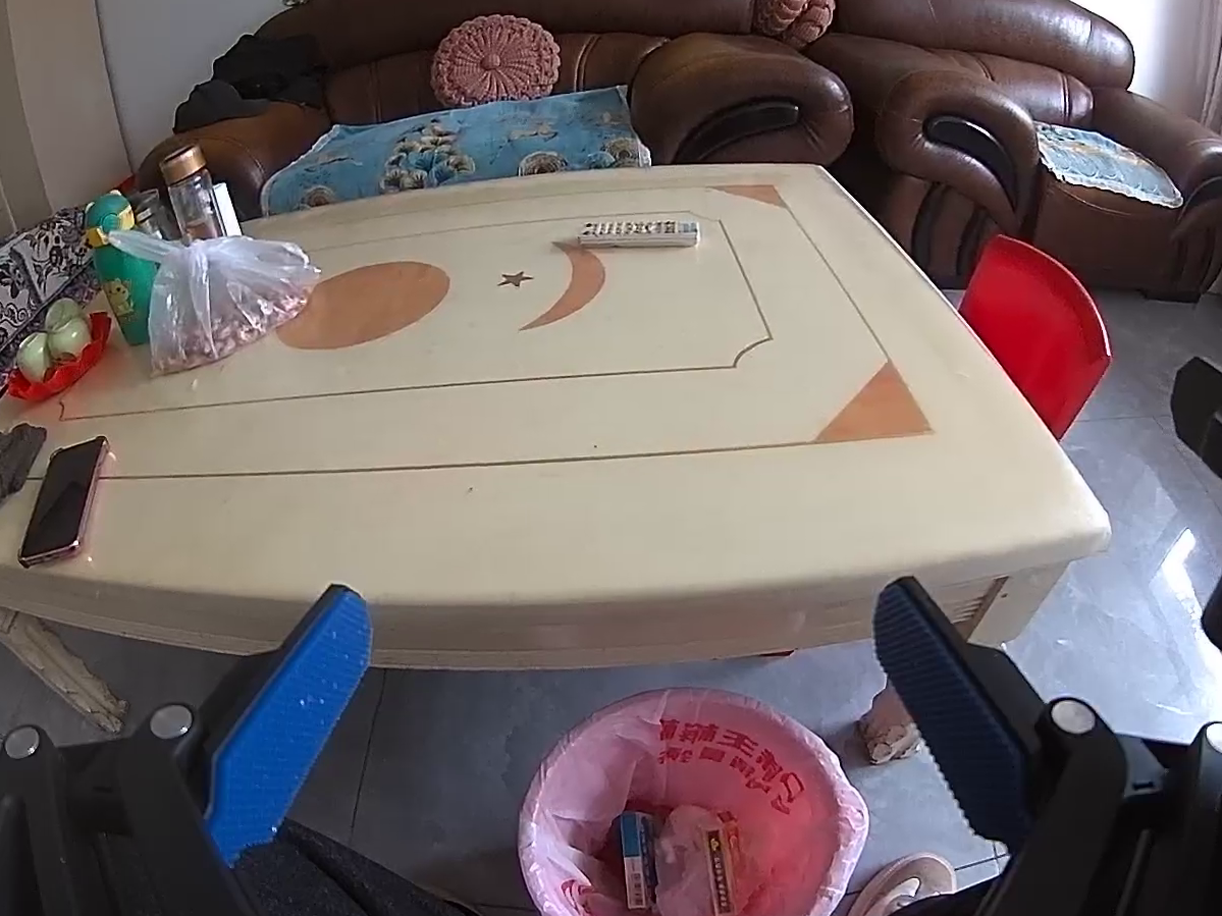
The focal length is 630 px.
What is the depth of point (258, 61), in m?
1.454
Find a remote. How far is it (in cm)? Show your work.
Position in the image: (638, 231)
Endpoints: (580, 233), (699, 233)
Span in the image = 699 - 580 = 119 px
Actual span ~ 14.0 cm
Depth = focal length * actual span / span in the image = 630 * 14.0 / 119 = 74.1 cm
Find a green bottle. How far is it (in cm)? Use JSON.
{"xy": [120, 276], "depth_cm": 57.7}
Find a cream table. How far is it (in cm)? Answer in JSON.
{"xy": [526, 473], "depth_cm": 44.1}
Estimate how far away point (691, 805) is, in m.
0.581
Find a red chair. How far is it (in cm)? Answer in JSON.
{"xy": [1035, 336], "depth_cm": 63.4}
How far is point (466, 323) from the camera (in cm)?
60.6
